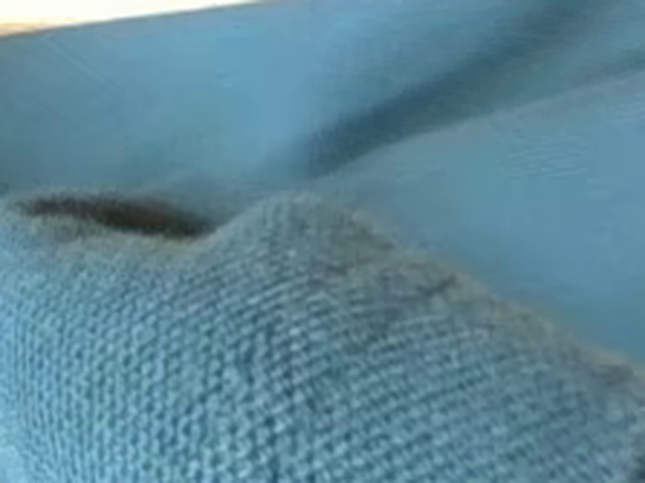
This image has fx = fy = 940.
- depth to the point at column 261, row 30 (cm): 18.6
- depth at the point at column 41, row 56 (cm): 20.1
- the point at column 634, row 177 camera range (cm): 16.0
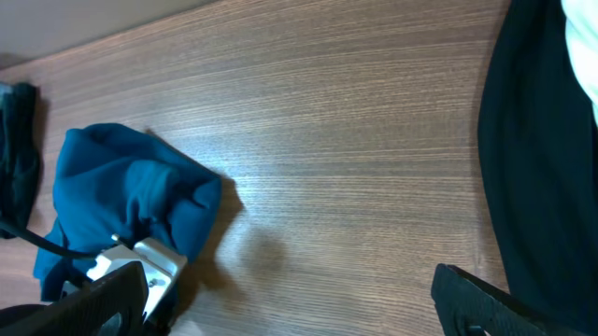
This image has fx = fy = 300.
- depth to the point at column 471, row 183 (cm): 26.0
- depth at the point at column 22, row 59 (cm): 54.2
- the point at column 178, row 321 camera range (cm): 35.7
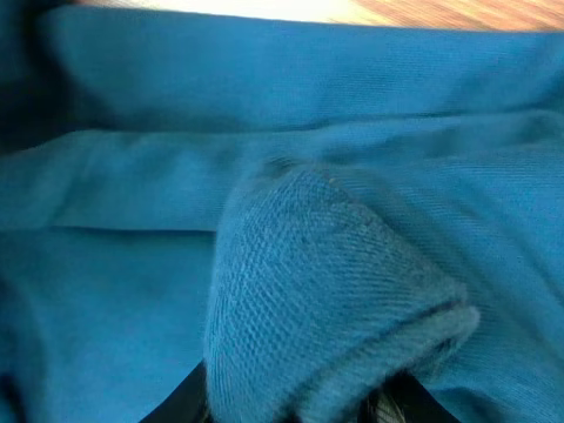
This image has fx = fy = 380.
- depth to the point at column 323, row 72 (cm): 15.3
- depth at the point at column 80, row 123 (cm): 18.0
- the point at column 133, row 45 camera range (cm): 17.1
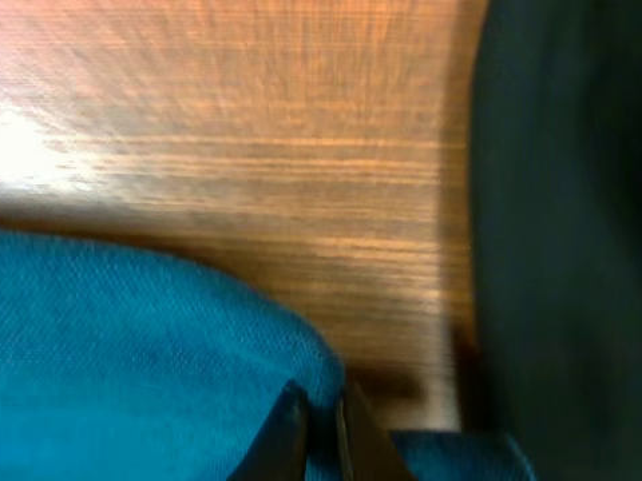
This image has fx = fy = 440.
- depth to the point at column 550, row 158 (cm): 10.1
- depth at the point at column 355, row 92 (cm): 11.1
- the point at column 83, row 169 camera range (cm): 11.5
